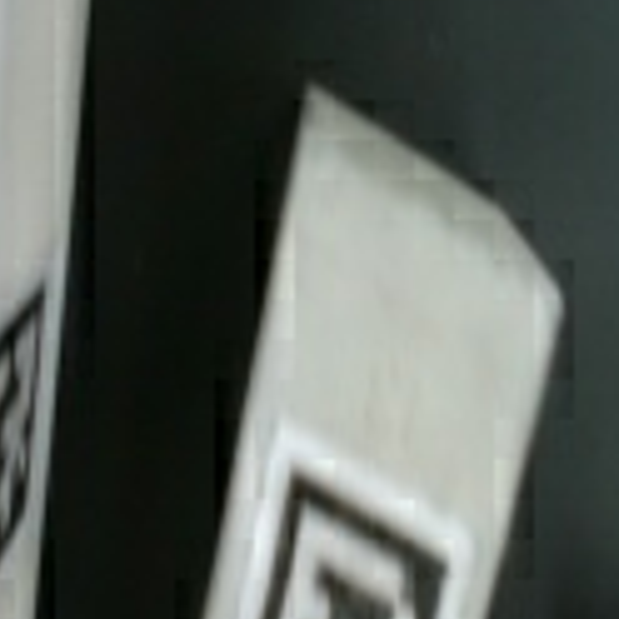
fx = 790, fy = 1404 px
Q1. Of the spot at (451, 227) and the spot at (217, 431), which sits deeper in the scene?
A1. the spot at (217, 431)

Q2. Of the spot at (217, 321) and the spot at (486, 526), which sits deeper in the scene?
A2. the spot at (217, 321)

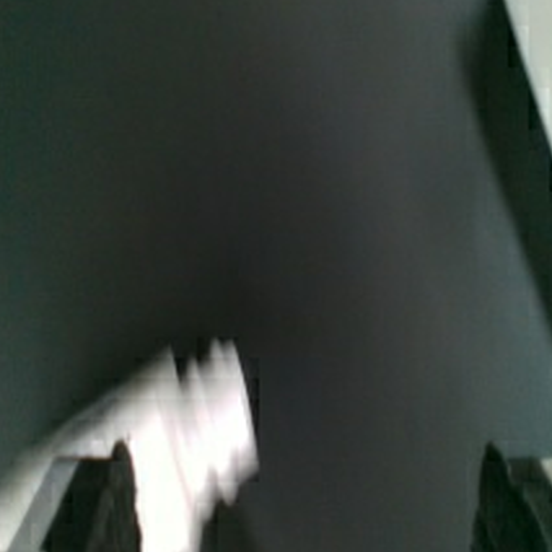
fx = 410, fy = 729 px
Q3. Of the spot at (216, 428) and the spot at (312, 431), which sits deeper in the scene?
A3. the spot at (312, 431)

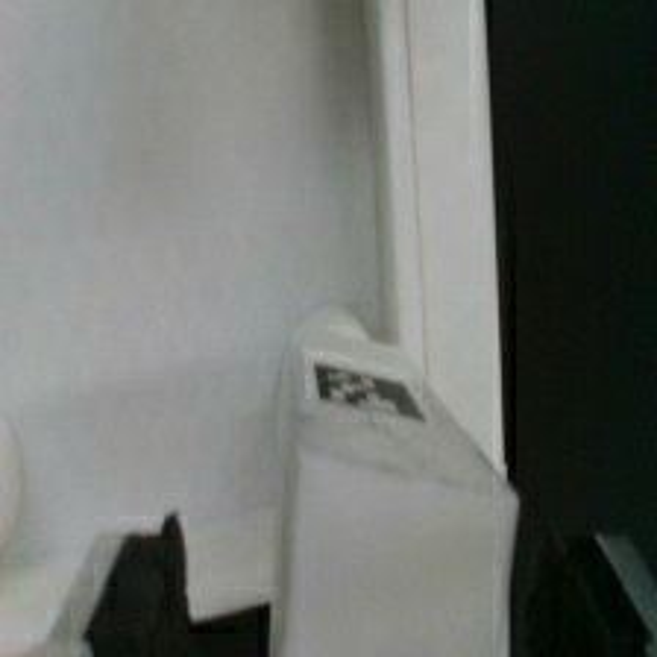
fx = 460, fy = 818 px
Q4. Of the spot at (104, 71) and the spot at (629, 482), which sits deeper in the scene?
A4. the spot at (629, 482)

